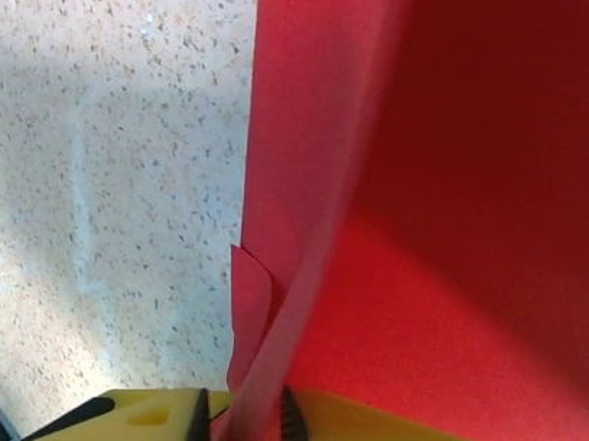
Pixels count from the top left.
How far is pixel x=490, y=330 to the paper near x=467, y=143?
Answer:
3 cm
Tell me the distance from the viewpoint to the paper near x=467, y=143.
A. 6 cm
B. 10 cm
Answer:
B. 10 cm
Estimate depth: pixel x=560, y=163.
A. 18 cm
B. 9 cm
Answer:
B. 9 cm
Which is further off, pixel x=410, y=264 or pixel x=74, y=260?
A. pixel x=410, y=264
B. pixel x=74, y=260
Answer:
B. pixel x=74, y=260
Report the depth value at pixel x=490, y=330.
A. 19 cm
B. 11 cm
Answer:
B. 11 cm
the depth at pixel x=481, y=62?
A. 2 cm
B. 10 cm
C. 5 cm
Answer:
B. 10 cm
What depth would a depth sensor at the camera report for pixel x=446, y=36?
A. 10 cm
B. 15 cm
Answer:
A. 10 cm
